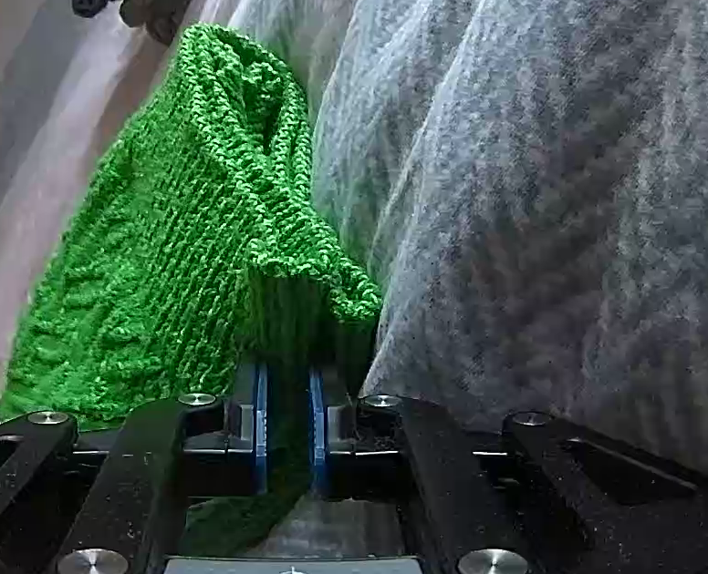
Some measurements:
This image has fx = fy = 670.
Input: How far back from the lens is the point at x=160, y=449? No need to be exact.
Output: 8 cm
Input: How far away from the viewer does the green knit at x=183, y=251 sit? No need to be exact.
Output: 17 cm
Input: Could you check which is nearer to the camera, the point at x=244, y=15 or the point at x=374, y=447?
Output: the point at x=374, y=447
